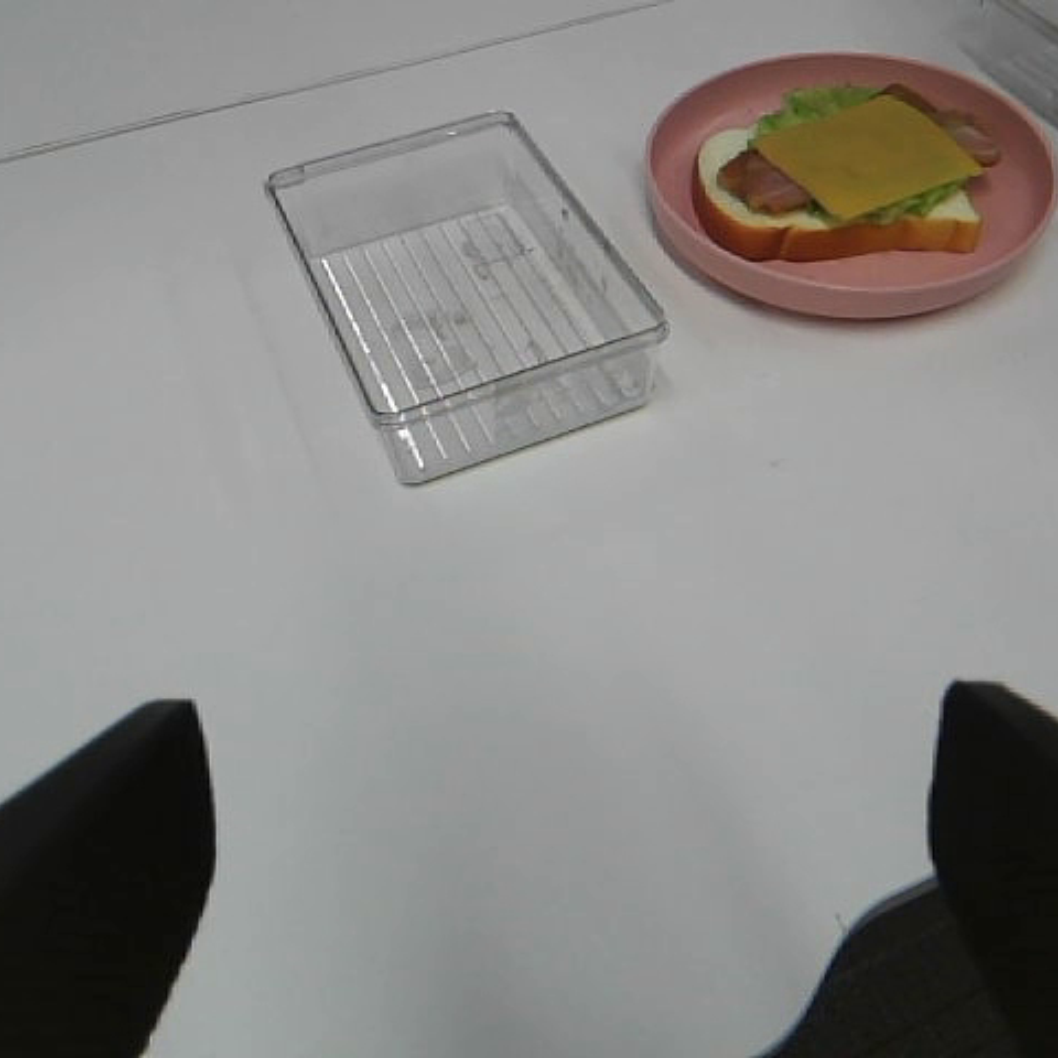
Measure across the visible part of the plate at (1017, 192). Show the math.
Physical size ≈ 20.3 cm
Edge pixels: (649, 186), (1056, 186)
Size in the image = 1056 - 649 = 407 px
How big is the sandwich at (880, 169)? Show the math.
Physical size ≈ 15.5 cm
Edge pixels: (694, 179), (996, 163)
Size in the image = √((996 - 694)² + (179 - 163)²) = 302 px
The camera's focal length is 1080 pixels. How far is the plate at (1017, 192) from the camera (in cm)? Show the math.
Distance from the camera = focal length × physical size / size in the image = 1080 × 20.3 / 407 = 53.9 cm
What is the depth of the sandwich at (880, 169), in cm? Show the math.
Distance from the camera = focal length × physical size / size in the image = 1080 × 15.5 / 302 = 55.4 cm
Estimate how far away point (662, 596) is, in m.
0.427
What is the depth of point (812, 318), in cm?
53.1
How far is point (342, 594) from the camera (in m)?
0.432
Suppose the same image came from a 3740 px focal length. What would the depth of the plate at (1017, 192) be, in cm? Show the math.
Distance from the camera = focal length × physical size / size in the image = 3740 × 20.3 / 407 = 186.5 cm
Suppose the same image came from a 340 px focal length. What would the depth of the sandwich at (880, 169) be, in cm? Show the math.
Distance from the camera = focal length × physical size / size in the image = 340 × 15.5 / 302 = 17.5 cm
